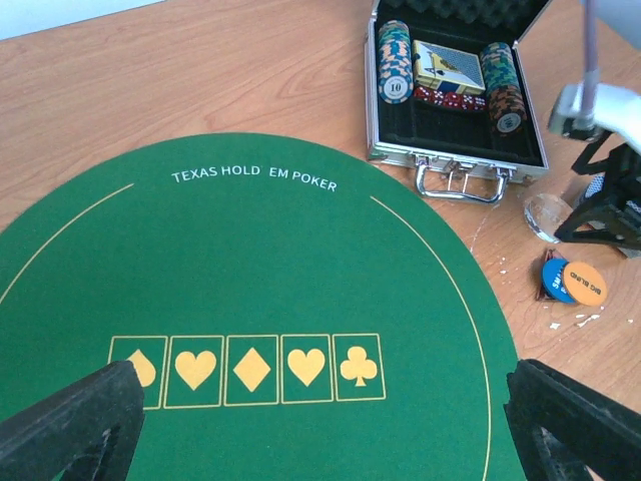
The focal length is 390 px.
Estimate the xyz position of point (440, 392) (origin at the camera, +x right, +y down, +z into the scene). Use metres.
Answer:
(0.107, 0.132, 0.341)

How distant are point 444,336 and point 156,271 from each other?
267 mm

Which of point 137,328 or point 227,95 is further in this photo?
point 227,95

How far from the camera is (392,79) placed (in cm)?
45.3

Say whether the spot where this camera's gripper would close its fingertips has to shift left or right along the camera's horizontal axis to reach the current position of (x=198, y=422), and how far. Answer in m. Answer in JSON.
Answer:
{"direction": "left", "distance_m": 0.092}

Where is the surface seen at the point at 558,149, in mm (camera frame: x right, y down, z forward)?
(311, -119, 501)

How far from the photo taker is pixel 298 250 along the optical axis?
0.374m

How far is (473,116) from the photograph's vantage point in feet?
1.585

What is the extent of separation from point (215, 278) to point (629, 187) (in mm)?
356

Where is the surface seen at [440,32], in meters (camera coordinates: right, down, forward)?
(0.157, -0.267, 0.497)

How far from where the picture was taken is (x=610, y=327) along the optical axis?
402mm

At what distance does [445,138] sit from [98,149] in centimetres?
37.7

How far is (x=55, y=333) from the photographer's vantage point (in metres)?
0.306

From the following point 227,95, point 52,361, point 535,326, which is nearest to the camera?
point 52,361

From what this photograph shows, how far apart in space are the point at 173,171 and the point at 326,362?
23.3 cm

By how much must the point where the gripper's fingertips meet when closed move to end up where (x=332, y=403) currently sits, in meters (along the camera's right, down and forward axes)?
(0.011, 0.098, 0.226)

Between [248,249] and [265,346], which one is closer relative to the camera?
[265,346]

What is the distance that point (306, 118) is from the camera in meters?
0.449

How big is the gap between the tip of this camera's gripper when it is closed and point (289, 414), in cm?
24.1

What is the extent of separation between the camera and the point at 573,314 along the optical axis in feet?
1.316

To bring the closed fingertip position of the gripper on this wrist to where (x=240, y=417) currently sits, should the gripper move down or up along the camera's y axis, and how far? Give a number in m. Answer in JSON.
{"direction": "down", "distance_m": 0.102}

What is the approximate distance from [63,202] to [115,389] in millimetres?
335

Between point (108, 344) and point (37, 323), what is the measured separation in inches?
2.28

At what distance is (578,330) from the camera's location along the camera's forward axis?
0.394 m

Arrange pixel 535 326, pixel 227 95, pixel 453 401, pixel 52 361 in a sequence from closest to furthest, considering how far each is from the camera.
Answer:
pixel 52 361
pixel 453 401
pixel 535 326
pixel 227 95

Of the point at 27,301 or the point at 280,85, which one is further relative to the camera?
the point at 280,85

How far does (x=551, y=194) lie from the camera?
46.6 cm
